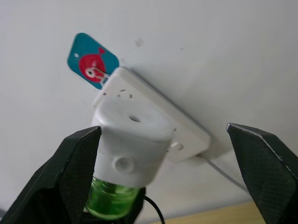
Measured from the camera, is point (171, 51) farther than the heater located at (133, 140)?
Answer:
Yes
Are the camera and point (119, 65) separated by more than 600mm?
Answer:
No
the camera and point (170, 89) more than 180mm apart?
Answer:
Yes
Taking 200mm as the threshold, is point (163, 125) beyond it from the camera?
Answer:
No
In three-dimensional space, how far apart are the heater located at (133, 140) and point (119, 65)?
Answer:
Around 185mm, point to point.
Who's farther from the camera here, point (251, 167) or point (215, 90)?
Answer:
Point (215, 90) is the farther one.
